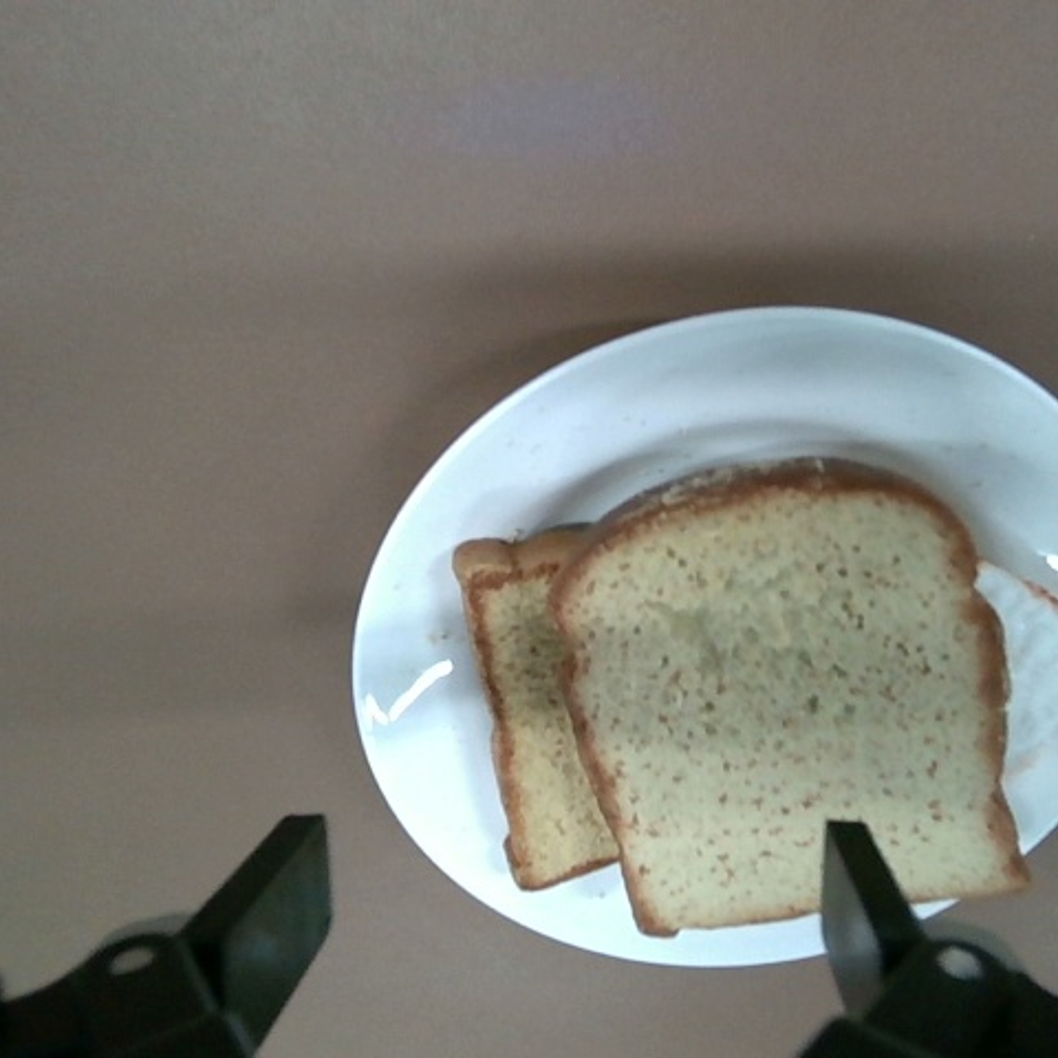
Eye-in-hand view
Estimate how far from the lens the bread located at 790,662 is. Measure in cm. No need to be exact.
21 centimetres
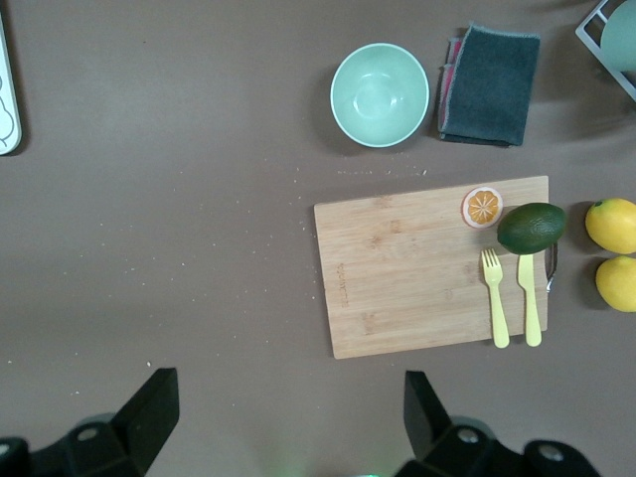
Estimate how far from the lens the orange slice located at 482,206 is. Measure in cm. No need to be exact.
53 centimetres
